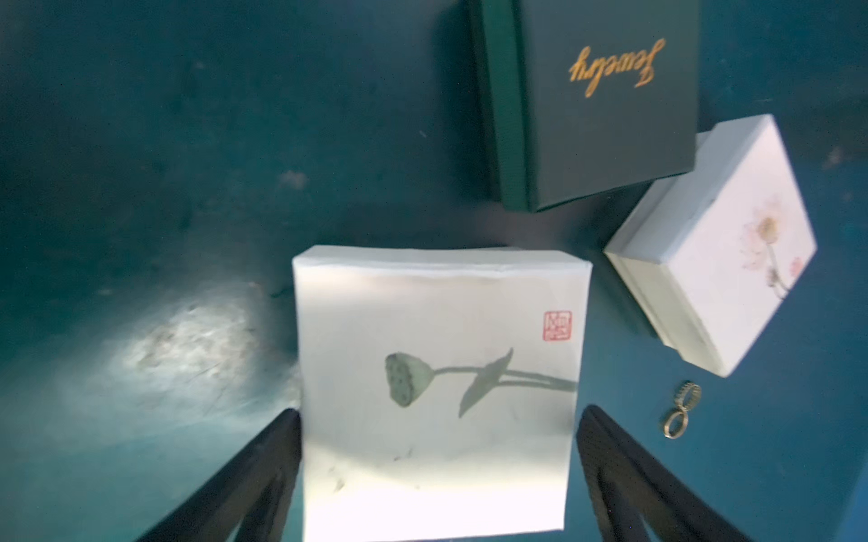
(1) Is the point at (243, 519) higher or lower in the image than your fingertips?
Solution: lower
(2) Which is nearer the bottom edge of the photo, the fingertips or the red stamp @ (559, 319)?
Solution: the fingertips
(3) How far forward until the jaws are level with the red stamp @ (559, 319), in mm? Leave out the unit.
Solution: 16
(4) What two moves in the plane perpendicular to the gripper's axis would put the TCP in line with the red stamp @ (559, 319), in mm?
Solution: 39 right, then 30 up
